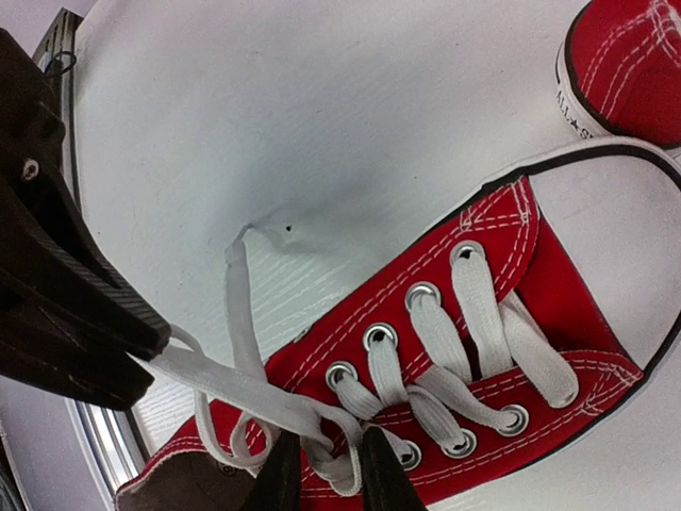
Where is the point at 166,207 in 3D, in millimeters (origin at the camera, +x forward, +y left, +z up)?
(217, 106, 32)

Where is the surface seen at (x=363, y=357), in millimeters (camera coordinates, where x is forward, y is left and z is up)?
(98, -8, -28)

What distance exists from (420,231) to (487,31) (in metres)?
0.098

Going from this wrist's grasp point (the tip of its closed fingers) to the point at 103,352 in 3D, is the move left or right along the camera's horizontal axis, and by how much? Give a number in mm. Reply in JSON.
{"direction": "left", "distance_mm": 50}

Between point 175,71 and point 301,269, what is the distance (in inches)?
7.18

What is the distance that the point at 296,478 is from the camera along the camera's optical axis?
79 millimetres

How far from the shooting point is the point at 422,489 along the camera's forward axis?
0.301 feet

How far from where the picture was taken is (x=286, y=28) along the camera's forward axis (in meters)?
0.183

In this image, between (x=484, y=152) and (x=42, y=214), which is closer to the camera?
(x=42, y=214)

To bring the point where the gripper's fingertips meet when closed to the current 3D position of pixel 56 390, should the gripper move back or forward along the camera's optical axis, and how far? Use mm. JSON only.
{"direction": "back", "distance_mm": 39}

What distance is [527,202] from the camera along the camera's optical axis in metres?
0.087

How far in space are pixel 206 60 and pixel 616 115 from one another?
0.231 meters

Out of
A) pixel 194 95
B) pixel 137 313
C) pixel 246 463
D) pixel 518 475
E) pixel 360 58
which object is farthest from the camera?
pixel 194 95

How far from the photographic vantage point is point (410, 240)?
14.6 centimetres

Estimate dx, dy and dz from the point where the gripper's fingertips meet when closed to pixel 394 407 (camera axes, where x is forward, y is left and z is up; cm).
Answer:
(0.1, -1.5, 1.0)

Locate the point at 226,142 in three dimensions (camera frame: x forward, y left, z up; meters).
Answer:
(0.196, 0.061, 0.065)

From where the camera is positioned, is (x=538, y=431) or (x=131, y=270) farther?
(x=131, y=270)

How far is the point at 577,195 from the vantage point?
80 mm

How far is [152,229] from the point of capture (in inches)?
8.72

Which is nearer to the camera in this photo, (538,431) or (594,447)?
(538,431)

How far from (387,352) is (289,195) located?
0.103 meters

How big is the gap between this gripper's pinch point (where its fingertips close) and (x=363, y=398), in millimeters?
14

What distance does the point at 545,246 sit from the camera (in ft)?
0.277

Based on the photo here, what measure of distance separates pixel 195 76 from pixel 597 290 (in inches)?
9.81

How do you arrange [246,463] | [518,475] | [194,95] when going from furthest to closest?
[194,95], [518,475], [246,463]

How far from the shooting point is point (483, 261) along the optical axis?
0.087 m
